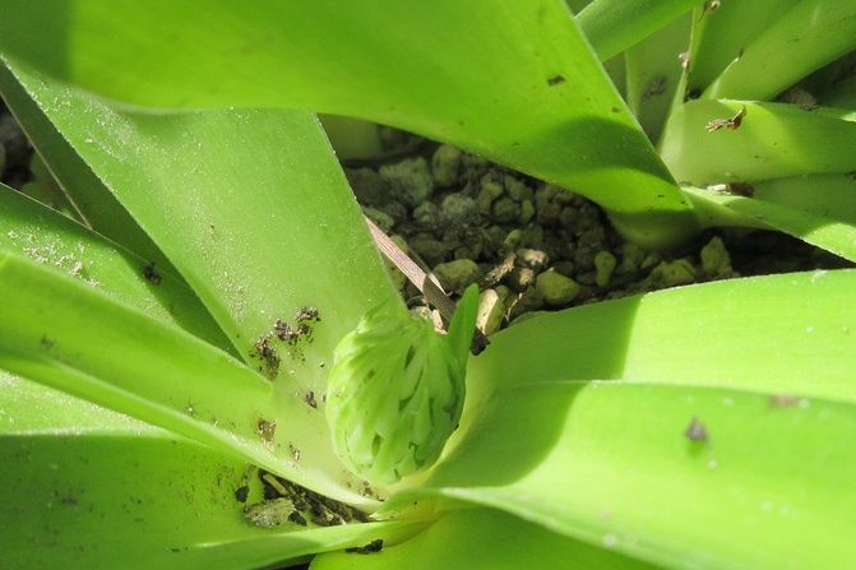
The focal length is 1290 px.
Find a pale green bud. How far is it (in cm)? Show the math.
Location: (398, 390)
Edge pixels: (360, 475), (468, 287)
Apparent size = √((468 - 360)² + (475 - 287)²) = 217 px
Physical size ≈ 3.0 cm
Distance = focal length · physical size / apparent size = 1290 · 3.0 / 217 = 17.8 cm
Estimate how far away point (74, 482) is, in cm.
17.4
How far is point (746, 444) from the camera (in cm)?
14.1
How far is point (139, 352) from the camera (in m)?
0.170
